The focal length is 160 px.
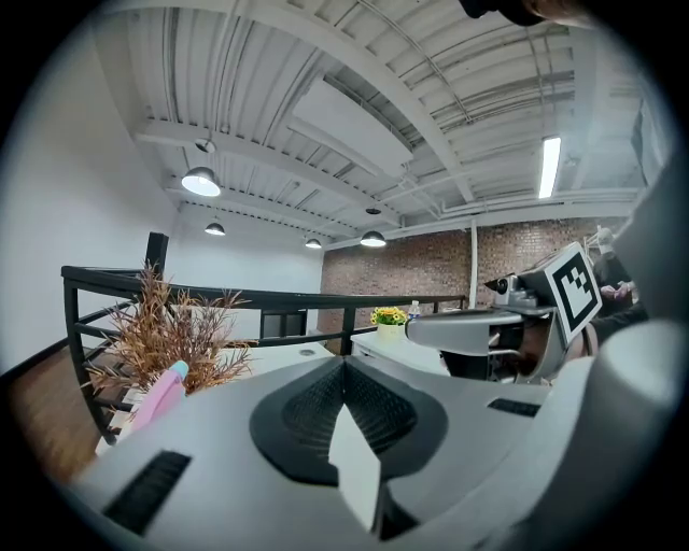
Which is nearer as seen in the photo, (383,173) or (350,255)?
(383,173)

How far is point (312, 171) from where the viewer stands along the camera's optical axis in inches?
96.85

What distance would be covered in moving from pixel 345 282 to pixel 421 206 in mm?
3218

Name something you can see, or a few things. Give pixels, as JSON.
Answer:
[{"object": "pink spray bottle", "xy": [162, 396]}, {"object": "dry brown plant", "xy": [178, 336]}]

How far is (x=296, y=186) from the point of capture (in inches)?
121.70

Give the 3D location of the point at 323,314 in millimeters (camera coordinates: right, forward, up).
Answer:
(-760, 5506, -1387)

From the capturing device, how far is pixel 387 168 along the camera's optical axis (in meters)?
1.976

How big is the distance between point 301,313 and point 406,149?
20.195 ft

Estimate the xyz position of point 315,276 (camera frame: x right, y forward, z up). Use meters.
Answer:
(-1.093, 5.954, -0.043)

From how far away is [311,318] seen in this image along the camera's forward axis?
5696mm

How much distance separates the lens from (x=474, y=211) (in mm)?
2552

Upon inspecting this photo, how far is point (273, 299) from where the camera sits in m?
0.754

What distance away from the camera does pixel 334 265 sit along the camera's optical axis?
5.855 metres

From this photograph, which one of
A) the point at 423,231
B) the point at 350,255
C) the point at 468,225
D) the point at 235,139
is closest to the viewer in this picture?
the point at 235,139

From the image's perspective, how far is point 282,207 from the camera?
3.880m

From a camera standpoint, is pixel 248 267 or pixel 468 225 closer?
pixel 468 225

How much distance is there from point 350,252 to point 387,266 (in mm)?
1502

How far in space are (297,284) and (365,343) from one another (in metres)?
5.017
